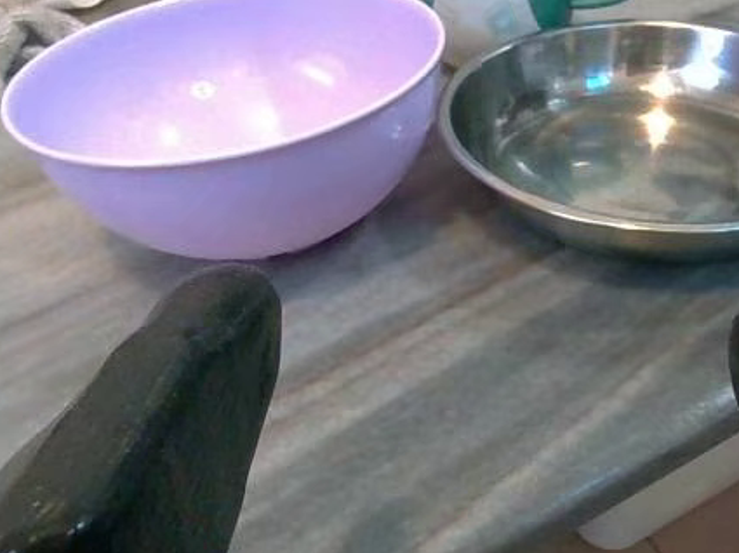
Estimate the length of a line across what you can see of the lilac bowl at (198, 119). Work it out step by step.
Real size ≈ 12.8 cm
Endpoints: (4, 119), (432, 119)
Size in pixels = 432 - 4 = 428 px
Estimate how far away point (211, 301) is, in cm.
8.4
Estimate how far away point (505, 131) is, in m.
0.287
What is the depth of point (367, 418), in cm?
19.3
